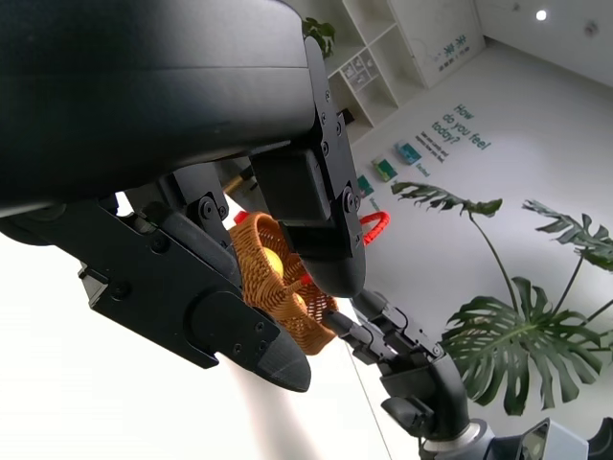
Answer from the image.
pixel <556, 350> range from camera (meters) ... 1.4
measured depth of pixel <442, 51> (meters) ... 3.3
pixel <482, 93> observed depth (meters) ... 3.2
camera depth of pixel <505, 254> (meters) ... 2.5
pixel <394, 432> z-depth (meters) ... 0.6
